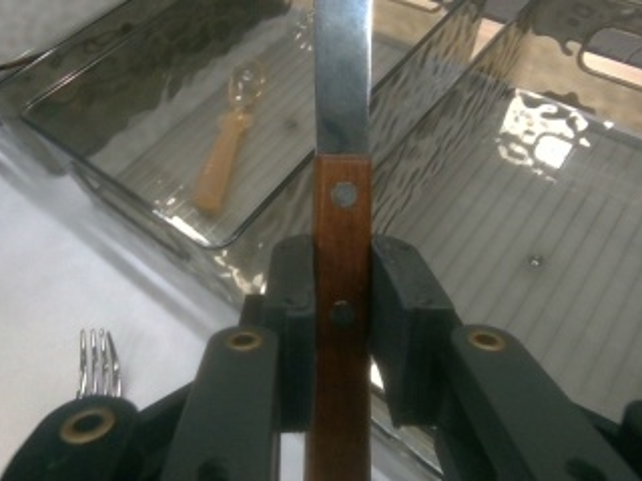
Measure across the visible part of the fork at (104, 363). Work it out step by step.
Actual span ≈ 2.0 cm
Opposite edges: (81, 363), (117, 363)
Span in the image = 117 - 81 = 36 px
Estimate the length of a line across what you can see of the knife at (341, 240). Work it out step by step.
Actual span ≈ 1.1 cm
Opposite edges: (313, 240), (370, 240)
Span in the image = 370 - 313 = 57 px
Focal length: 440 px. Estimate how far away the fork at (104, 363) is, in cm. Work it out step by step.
Depth = focal length * actual span / span in the image = 440 * 2.0 / 36 = 24.4 cm
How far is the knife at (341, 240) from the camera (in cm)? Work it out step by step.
Depth = focal length * actual span / span in the image = 440 * 1.1 / 57 = 8.5 cm
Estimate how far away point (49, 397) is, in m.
0.225
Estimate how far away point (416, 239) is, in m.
0.254
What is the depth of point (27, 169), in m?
0.315
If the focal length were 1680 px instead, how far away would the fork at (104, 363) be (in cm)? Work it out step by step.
Depth = focal length * actual span / span in the image = 1680 * 2.0 / 36 = 93.3 cm
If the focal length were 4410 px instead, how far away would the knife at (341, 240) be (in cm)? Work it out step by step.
Depth = focal length * actual span / span in the image = 4410 * 1.1 / 57 = 85.1 cm
